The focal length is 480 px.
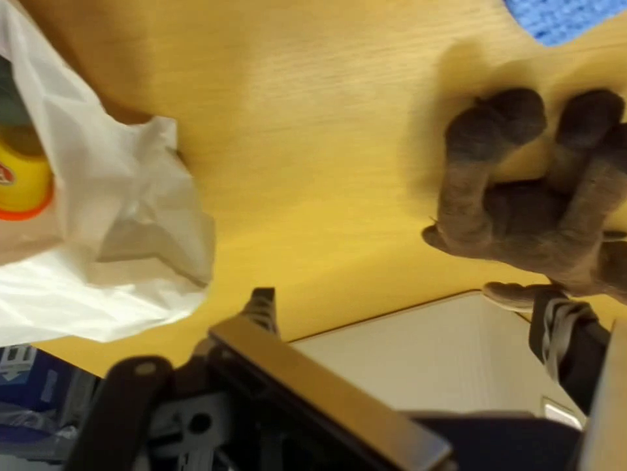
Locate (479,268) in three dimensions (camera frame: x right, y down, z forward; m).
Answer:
(0.156, 0.031, 0.450)

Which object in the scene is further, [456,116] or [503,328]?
[503,328]

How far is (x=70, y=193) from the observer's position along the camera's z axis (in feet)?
0.884

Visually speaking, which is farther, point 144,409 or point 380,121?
point 380,121

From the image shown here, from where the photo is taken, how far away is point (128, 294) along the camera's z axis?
0.788 ft

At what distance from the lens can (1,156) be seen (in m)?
0.292

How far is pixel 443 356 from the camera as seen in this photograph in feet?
1.527

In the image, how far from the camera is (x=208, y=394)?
10.8 centimetres

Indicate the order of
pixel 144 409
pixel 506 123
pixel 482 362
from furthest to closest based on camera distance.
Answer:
pixel 482 362 > pixel 506 123 > pixel 144 409

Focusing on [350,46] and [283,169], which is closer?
[350,46]

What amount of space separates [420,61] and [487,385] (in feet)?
0.975

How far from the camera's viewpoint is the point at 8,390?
291.8 cm

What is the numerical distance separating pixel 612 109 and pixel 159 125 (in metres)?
0.256

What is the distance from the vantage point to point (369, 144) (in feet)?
1.026

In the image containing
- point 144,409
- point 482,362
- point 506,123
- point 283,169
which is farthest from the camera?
point 482,362

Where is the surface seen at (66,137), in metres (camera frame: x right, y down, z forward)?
(-0.135, -0.053, 0.263)

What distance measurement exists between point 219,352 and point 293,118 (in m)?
0.210

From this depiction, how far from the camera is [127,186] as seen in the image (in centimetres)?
27.2

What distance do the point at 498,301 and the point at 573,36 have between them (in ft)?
0.915

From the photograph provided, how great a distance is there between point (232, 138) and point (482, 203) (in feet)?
0.540

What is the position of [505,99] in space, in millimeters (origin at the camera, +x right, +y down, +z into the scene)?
(104, -74, 259)

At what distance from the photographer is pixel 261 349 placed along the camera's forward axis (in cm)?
11.1

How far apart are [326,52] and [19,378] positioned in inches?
134.07
